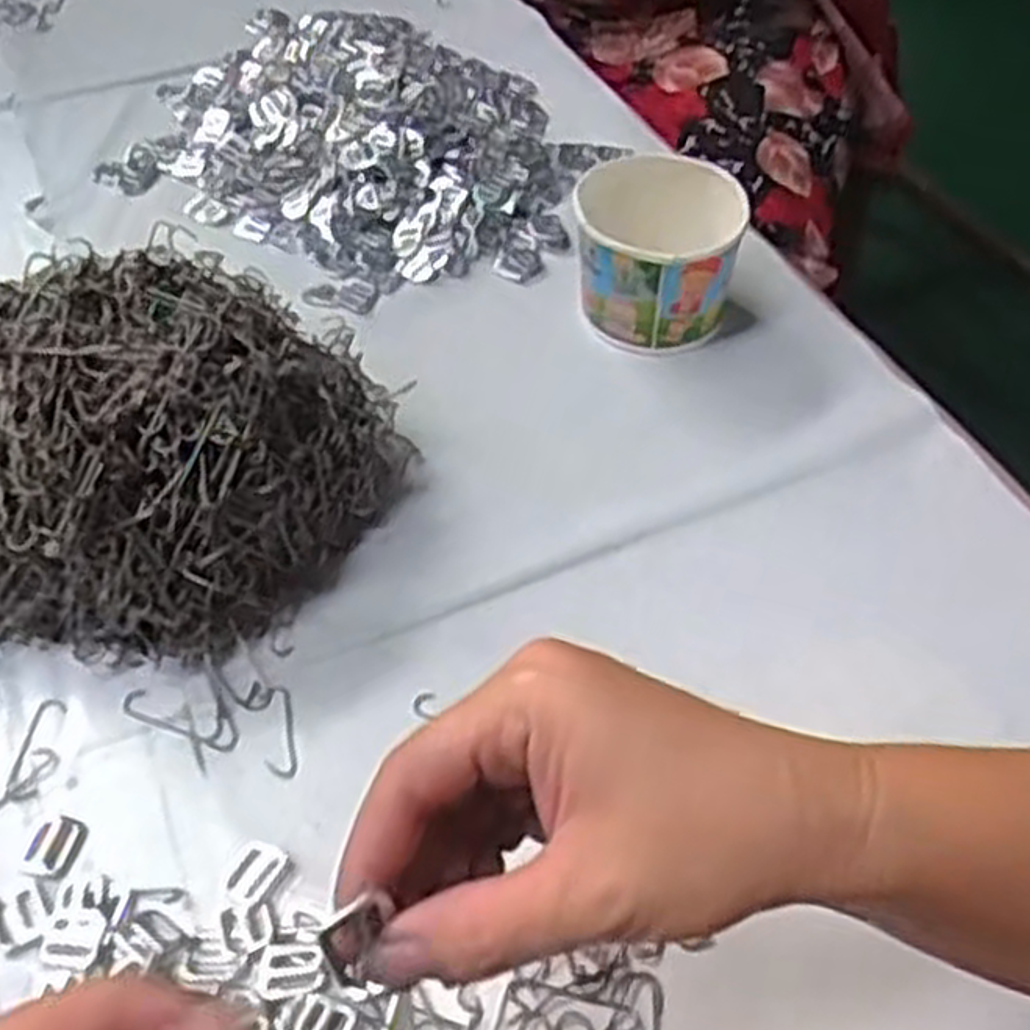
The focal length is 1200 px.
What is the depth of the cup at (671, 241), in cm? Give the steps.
Edges: (660, 153), (660, 353)
Actual size ≈ 11.0 cm
Size in pixels = 353 − 153 = 200 px
Depth = focal length × actual size ÷ size in pixels = 1200 × 11.0 ÷ 200 = 66.0 cm
